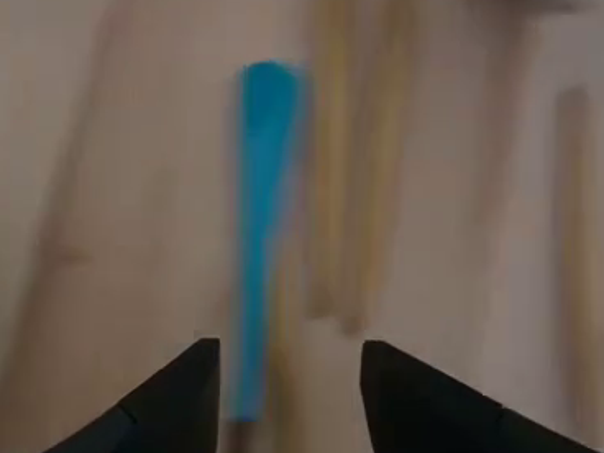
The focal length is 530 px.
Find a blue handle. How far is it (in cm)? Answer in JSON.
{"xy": [266, 125], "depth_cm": 16.6}
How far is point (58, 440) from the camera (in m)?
0.152
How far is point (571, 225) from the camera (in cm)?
17.7
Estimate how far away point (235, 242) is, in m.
0.164
